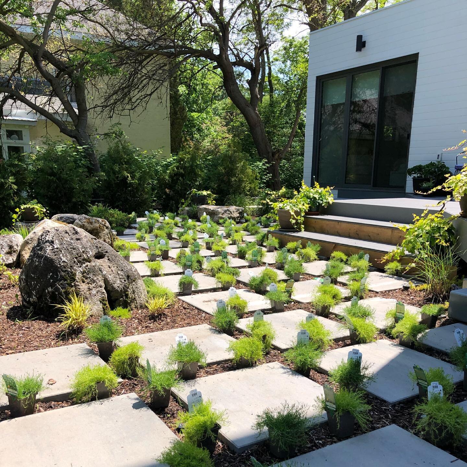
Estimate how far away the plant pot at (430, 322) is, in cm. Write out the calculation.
Opposite edges: (420, 320), (437, 320)
Actual span ≈ 12.8 cm
Apparent span = 437 − 420 = 17 px
Focal length ≈ 420 px
Depth = focal length × actual span / apparent span = 420 × 12.8 / 17 = 316.2 cm
